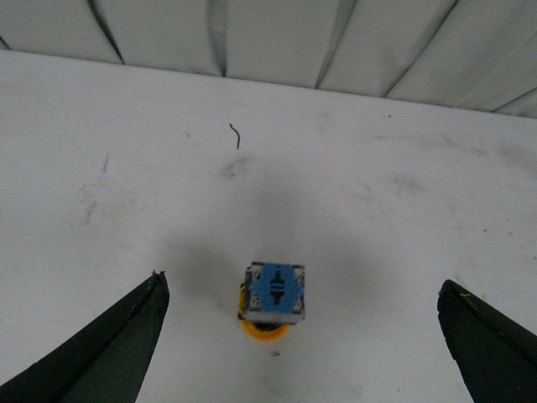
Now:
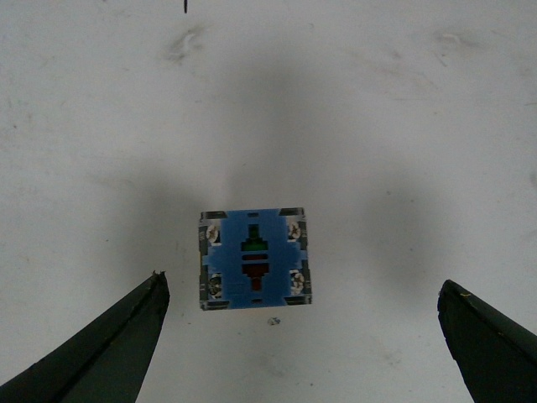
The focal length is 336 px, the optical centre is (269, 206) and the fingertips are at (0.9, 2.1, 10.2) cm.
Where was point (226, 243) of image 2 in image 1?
[262, 279]
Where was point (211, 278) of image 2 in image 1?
[252, 295]
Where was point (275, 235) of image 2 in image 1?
[289, 277]
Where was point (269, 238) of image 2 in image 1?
[285, 279]
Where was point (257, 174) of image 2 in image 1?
[273, 253]
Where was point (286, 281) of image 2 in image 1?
[292, 302]
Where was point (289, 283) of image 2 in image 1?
[294, 303]
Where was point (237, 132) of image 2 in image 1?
[262, 225]
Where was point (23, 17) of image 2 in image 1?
[139, 141]
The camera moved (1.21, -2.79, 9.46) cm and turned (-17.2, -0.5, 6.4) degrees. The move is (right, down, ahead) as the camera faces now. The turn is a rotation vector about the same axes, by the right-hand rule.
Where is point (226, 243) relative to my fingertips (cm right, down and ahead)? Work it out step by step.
Same point in image 1: (262, 279)
Lens distortion: small
Without the rotation = (262, 279) rotated by (17.2, 0.5, -6.4) degrees = (267, 177)
Parallax in y = 177 - 243 = -66 px
Pixels from centre = 177 - 206 = -29 px
Depth = (focal length * move down - pixels from centre * move ahead) / parallax = (336 * (-2.79) - (-29) * 9.46) / (-66) = (-937.44 - (-274.34)) / (-66) = -663.1 / (-66) = 10.0 cm
Right of the camera = (x - centre x) * depth / focal length = (226 - 269) * 10.0 / 336 = -1.3 cm
Down from the camera = (y - centre y) * depth / focal length = (243 - 206) * 10.0 / 336 = 1.1 cm
From the fingertips = (right, down, depth) - fingertips = (-1.3, 1.1, 10.0) - (0.9, 2.1, 10.2) = (-2.2, -1.0, -0.2) cm
Between the fingers? maybe
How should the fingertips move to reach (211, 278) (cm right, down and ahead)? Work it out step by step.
Same point in image 1: (252, 295)
Lens distortion: small
Without the rotation = (252, 295) rotated by (17.2, 0.5, -6.4) degrees = (260, 193)
Parallax in y = 193 - 278 = -85 px
Pixels from centre = 193 - 206 = -13 px
Depth = (focal length * move down - pixels from centre * move ahead) / parallax = (336 * (-2.79) - (-13) * 9.46) / (-85) = (-937.44 - (-122.98)) / (-85) = -814.46 / (-85) = 9.6 cm
Right of the camera = (x - centre x) * depth / focal length = (211 - 269) * 9.6 / 336 = -1.7 cm
Down from the camera = (y - centre y) * depth / focal length = (278 - 206) * 9.6 / 336 = 2.1 cm
From the fingertips = (right, down, depth) - fingertips = (-1.7, 2.1, 9.6) - (0.9, 2.1, 10.2) = (-2.6, 0.0, -0.6) cm
Between the fingers? maybe
